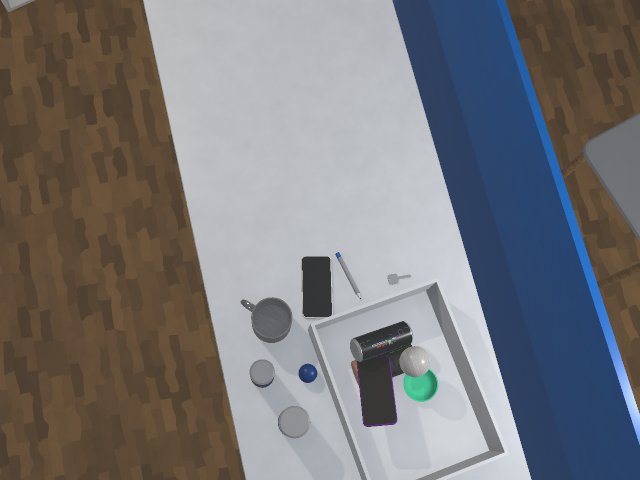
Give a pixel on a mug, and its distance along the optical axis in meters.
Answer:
(270, 319), 1.777 meters

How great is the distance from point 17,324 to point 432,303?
1477 mm

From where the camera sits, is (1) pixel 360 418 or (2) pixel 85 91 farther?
(2) pixel 85 91

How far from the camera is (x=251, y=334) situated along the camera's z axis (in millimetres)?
1770

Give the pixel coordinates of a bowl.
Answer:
(421, 386)

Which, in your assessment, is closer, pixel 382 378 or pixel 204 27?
pixel 382 378

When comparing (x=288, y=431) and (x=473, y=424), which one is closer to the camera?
(x=288, y=431)

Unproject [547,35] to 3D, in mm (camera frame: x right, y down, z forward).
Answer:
(862, -775, 2941)

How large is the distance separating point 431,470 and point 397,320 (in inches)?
13.42

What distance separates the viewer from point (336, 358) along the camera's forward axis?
1.768 meters

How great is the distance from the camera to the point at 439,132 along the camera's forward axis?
2436 millimetres

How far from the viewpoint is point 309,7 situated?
1.972 metres

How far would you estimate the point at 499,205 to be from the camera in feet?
6.752

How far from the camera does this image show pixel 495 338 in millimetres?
2336

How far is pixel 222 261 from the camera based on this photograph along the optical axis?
1805 mm

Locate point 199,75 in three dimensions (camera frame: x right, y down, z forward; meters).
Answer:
(-0.297, -0.405, 1.909)

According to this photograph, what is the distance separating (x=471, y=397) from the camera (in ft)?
5.712

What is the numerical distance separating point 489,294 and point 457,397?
0.601 metres

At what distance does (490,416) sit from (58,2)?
2.169 meters
